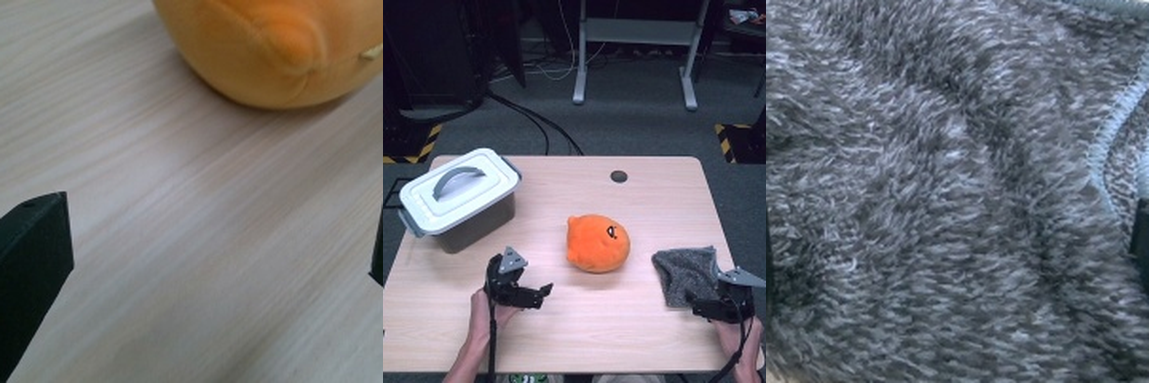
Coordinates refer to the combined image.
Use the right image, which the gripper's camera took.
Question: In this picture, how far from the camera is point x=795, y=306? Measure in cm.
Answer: Estimated at 8.6cm.

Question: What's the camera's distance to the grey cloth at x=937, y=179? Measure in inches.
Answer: 4.0in.

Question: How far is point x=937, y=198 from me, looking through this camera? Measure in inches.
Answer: It's about 3.9in away.

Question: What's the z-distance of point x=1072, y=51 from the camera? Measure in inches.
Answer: 5.5in, roughly.

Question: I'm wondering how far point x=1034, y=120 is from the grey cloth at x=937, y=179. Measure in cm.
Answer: Straight line: 2.9cm.

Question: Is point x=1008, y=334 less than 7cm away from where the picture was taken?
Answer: no

